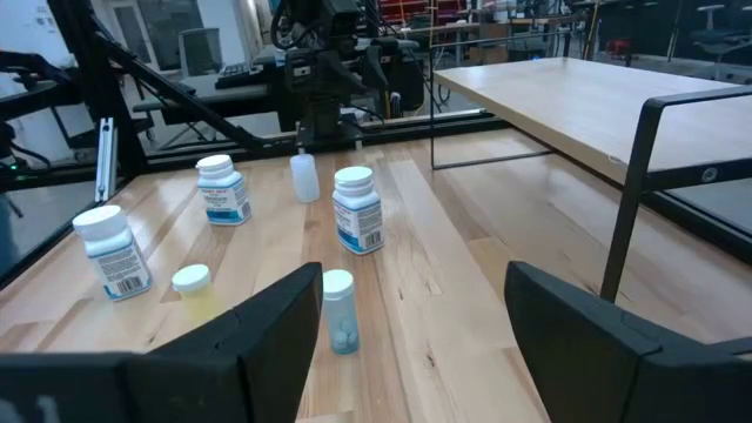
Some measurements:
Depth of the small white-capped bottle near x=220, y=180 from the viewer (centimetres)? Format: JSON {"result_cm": 46.8}
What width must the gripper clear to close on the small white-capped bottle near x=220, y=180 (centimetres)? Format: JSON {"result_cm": 4.9}
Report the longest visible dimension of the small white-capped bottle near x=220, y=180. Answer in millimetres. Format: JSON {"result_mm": 91}
